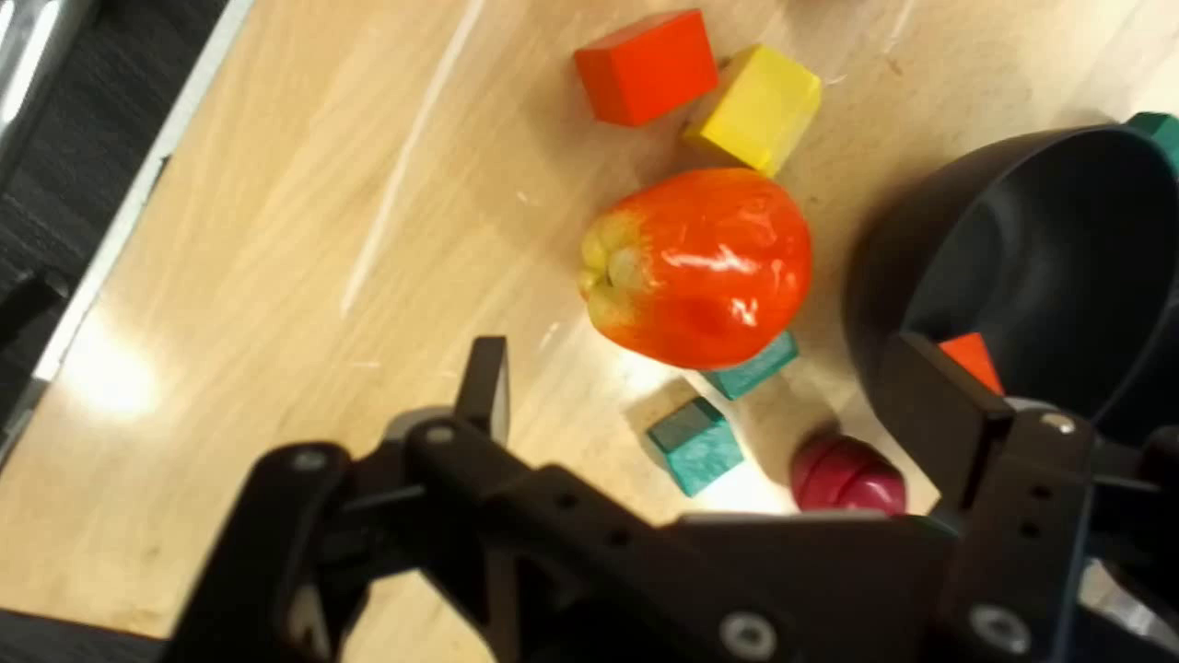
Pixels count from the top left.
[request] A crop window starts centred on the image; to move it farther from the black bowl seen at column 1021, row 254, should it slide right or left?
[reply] left
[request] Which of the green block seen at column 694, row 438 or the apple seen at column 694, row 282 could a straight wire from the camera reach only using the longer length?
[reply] the green block
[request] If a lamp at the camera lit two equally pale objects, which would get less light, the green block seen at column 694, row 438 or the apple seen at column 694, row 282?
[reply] the green block
